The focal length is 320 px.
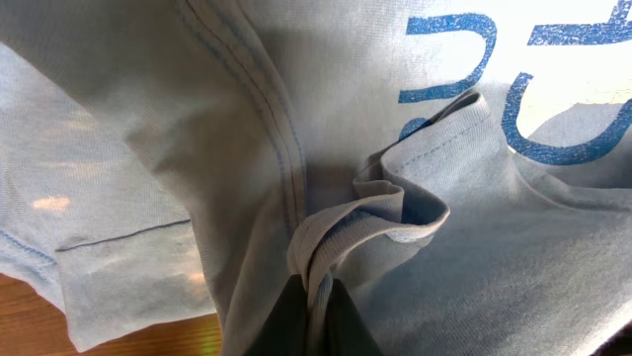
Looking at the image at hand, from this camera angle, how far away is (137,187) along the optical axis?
0.128 meters

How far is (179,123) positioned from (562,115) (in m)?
0.147

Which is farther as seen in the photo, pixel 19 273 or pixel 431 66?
pixel 19 273

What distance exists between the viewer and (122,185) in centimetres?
12.7

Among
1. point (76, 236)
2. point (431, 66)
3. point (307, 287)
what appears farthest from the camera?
point (76, 236)

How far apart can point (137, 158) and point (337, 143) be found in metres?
0.076

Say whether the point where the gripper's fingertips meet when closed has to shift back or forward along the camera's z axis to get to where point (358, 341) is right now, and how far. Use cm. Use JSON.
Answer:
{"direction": "back", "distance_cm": 3.6}

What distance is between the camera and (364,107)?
11.7cm

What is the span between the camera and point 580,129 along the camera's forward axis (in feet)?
0.435

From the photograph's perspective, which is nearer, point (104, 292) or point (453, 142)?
point (453, 142)

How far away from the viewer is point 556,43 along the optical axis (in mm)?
108

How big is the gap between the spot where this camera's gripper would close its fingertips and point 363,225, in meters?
0.025

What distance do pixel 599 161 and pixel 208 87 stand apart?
0.167 meters

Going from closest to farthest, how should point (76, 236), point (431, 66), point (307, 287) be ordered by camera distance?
point (307, 287) < point (431, 66) < point (76, 236)

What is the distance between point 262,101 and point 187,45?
0.091 feet

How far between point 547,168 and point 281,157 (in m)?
0.119

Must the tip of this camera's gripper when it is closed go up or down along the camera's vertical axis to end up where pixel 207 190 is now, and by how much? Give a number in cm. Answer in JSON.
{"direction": "up", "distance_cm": 2.9}

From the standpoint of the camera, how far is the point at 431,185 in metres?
0.136

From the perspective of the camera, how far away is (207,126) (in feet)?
0.362

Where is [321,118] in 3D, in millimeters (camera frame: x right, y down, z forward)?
(2, -22, 118)

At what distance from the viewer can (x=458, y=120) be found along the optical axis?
12.0cm

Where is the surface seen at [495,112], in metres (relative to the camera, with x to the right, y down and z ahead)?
(0.070, -0.026, 0.125)

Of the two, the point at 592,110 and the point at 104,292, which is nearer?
the point at 592,110

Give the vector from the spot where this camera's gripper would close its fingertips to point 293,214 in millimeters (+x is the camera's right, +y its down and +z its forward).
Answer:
(-9, -19, 42)

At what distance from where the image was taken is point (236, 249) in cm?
13.7

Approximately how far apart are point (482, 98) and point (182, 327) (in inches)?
7.89

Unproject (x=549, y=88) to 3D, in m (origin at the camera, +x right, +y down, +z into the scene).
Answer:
(0.088, -0.034, 0.120)
